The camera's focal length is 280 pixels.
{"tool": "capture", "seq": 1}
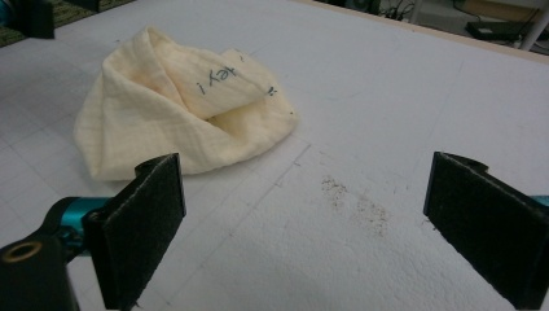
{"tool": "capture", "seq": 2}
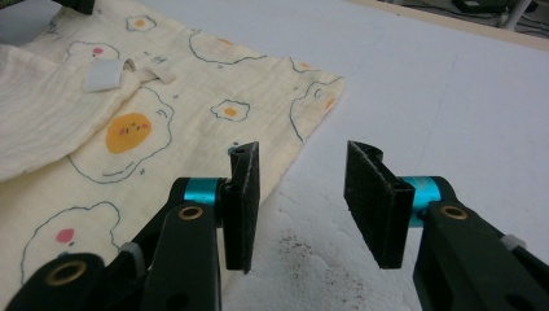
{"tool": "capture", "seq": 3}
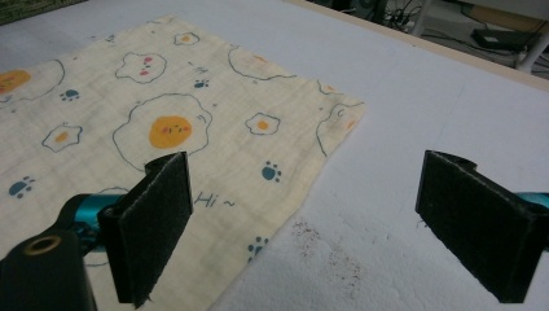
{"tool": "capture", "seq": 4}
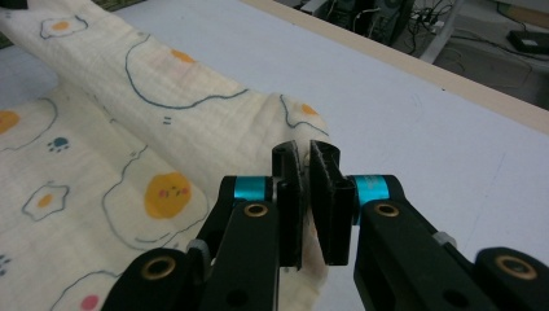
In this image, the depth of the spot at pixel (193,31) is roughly 34.9 centimetres.
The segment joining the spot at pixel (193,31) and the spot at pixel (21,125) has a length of 20.5 centimetres.
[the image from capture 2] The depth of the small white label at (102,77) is 23.6 centimetres.
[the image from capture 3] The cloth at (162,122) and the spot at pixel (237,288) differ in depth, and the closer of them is the spot at pixel (237,288).
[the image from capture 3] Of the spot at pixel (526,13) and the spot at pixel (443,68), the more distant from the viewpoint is the spot at pixel (526,13).
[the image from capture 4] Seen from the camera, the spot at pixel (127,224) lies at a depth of 18.2 centimetres.
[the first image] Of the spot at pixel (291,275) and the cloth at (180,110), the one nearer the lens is the spot at pixel (291,275).
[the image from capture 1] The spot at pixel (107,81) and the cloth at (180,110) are 4.9 centimetres apart.
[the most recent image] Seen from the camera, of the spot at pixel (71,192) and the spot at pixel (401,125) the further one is the spot at pixel (401,125).
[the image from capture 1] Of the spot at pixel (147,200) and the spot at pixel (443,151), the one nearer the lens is the spot at pixel (147,200).
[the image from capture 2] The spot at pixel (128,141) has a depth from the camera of 19.0 centimetres.
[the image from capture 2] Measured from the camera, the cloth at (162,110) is 21.0 centimetres away.
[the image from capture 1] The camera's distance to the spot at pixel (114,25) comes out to 38.4 centimetres.
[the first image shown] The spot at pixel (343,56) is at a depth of 32.0 centimetres.
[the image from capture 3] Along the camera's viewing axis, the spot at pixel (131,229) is 6.4 centimetres out.
